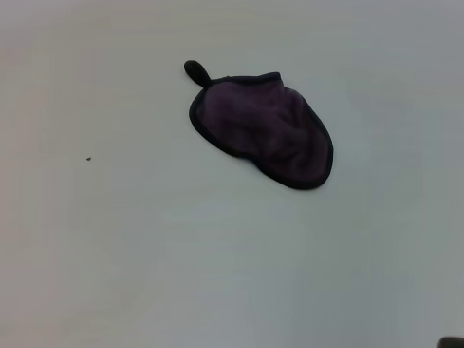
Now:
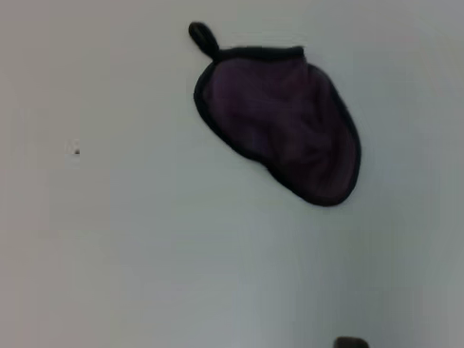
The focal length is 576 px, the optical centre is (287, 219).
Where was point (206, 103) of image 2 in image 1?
[199, 118]
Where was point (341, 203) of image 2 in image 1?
[318, 186]
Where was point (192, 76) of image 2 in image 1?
[186, 100]
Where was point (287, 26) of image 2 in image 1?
[265, 65]
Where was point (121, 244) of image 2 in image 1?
[127, 225]
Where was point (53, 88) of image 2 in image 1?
[69, 111]
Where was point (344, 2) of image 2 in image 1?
[310, 49]
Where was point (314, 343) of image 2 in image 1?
[302, 298]
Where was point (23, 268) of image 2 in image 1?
[37, 246]
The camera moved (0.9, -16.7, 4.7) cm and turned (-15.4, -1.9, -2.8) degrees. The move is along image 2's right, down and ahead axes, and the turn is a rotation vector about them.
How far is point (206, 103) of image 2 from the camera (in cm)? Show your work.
Same point in image 1: (199, 118)
Lens distortion: small
Without the rotation = (199, 118) rotated by (15.4, 1.9, 2.8) degrees = (221, -57)
Parallax in y = -57 − 103 = -160 px
Pixels from centre = -57 − 219 = -276 px
Depth = (focal length × move down − pixels from centre × move ahead) ÷ parallax = (576 × (-16.7) − (-276) × 4.7) ÷ (-160) = (-9619.2 − (-1297.2)) ÷ (-160) = -8322 ÷ (-160) = 52.0 cm
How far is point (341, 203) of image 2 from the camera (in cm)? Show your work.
Same point in image 1: (318, 186)
Lens distortion: small
Without the rotation = (318, 186) rotated by (15.4, 1.9, 2.8) degrees = (345, 26)
Parallax in y = 26 − 203 = -177 px
Pixels from centre = 26 − 219 = -193 px
Depth = (focal length × move down − pixels from centre × move ahead) ÷ parallax = (576 × (-16.7) − (-193) × 4.7) ÷ (-177) = (-9619.2 − (-907.1)) ÷ (-177) = -8712.1 ÷ (-177) = 49.2 cm
